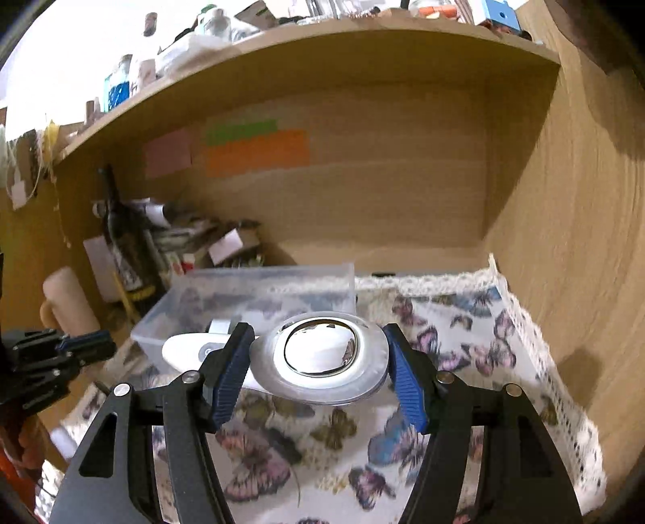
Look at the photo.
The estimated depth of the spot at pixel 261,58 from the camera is 17 centimeters.
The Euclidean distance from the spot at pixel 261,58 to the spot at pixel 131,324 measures 49 centimeters.
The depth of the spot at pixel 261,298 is 41 centimeters.
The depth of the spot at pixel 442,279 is 37 centimeters.
